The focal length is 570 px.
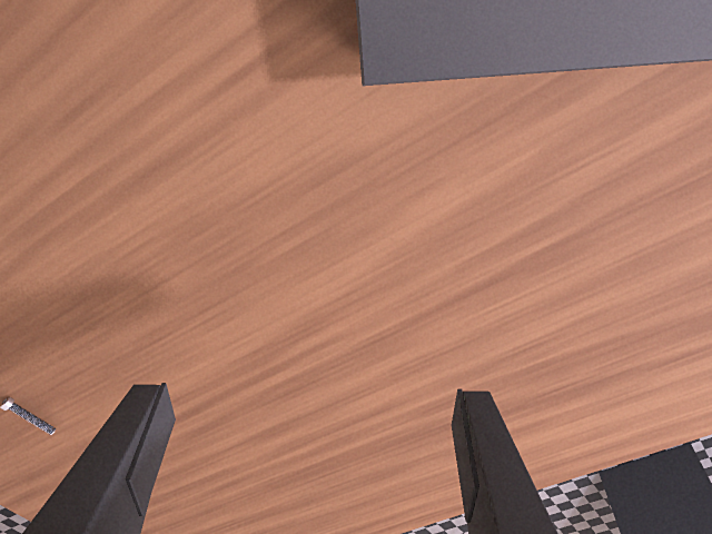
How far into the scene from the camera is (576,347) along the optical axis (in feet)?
0.81

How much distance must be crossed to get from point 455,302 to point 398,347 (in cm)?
3.4

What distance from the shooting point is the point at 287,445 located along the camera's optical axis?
29.1 cm

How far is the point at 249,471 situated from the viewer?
30.5 centimetres

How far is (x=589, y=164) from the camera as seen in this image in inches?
7.64

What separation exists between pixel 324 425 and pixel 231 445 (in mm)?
51

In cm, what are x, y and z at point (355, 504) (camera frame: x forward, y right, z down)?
(32.2, 0.0, 13.3)

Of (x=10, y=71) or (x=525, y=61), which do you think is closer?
(x=525, y=61)

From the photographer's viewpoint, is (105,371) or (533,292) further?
(105,371)

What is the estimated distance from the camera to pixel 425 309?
23.4cm

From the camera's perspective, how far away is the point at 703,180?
0.20 m

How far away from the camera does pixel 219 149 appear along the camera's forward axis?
0.636 feet

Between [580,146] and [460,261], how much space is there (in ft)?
0.19

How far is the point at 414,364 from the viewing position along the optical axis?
25.4cm

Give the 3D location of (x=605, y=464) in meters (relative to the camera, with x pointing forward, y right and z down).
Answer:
(0.294, 0.128, 0.101)

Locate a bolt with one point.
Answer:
[26, 415]

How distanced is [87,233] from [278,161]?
80 mm
